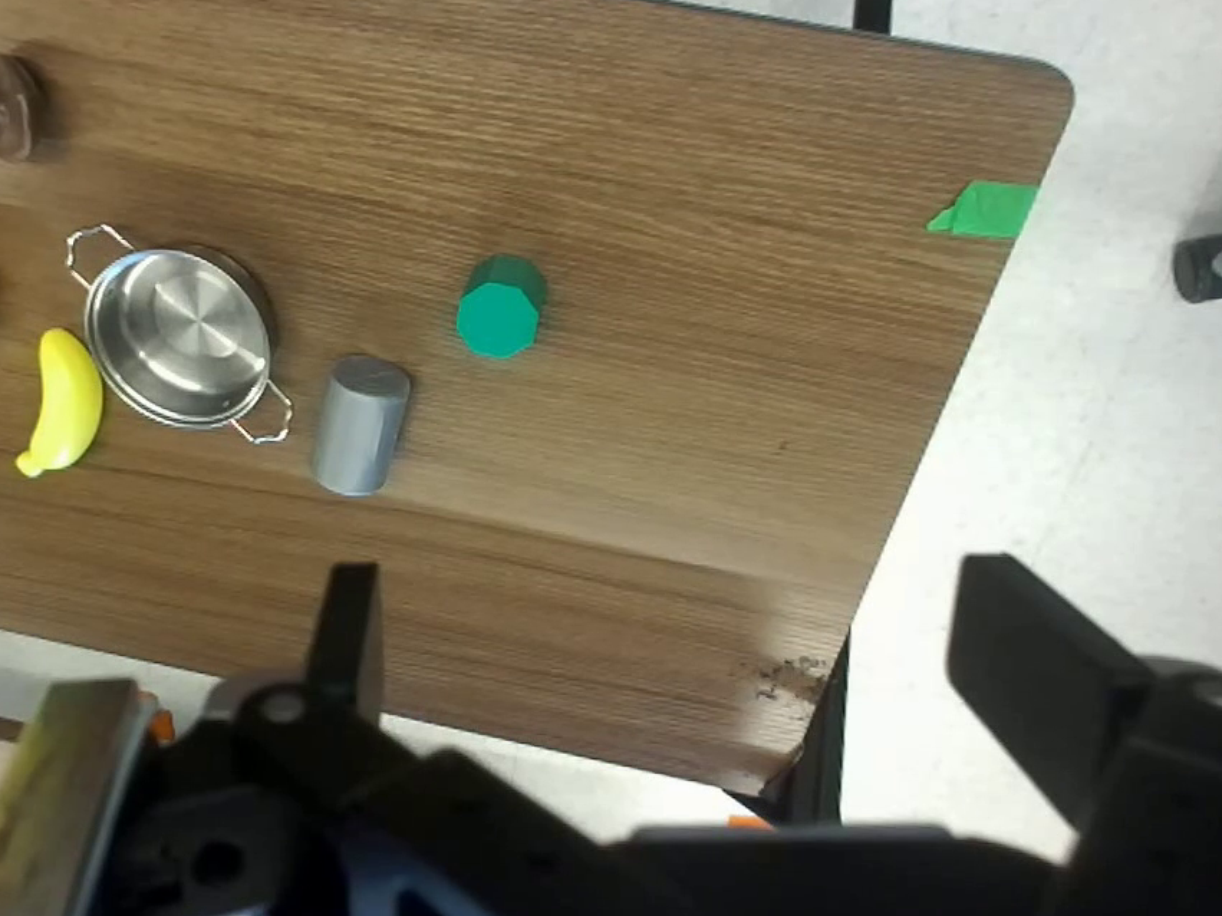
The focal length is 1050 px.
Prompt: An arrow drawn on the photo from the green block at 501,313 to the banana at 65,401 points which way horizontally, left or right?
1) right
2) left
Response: 2) left

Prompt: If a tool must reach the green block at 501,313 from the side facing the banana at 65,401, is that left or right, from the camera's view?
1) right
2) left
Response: 2) left

